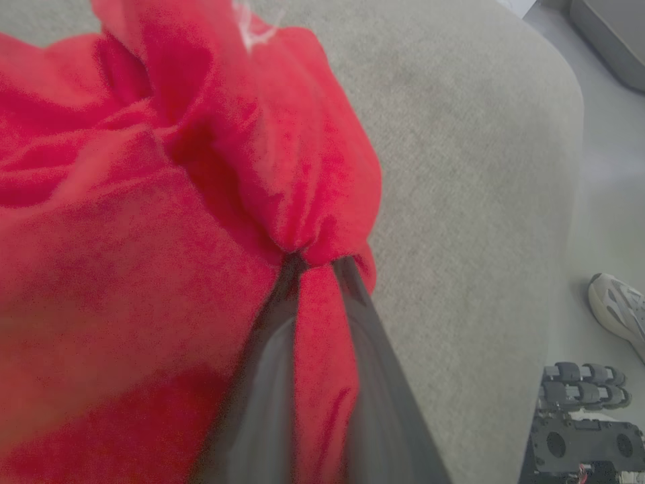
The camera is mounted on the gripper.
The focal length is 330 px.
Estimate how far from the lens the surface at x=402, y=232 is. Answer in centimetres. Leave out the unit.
15.2

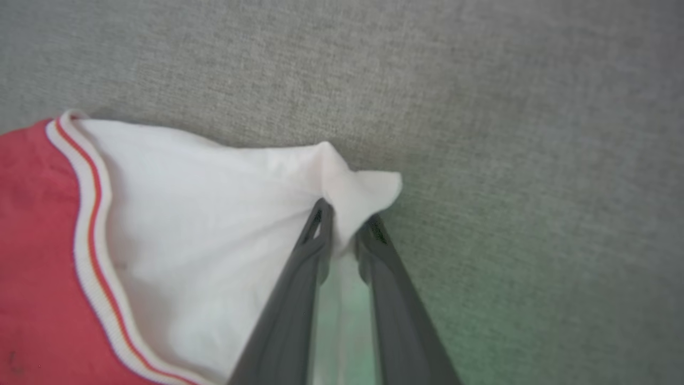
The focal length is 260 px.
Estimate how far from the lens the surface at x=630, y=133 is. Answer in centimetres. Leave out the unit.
7.9

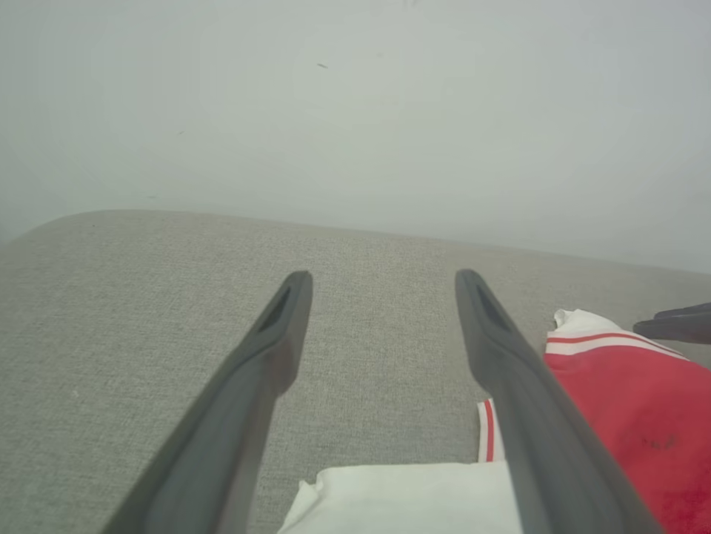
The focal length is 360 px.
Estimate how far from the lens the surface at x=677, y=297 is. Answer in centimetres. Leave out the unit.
35.6

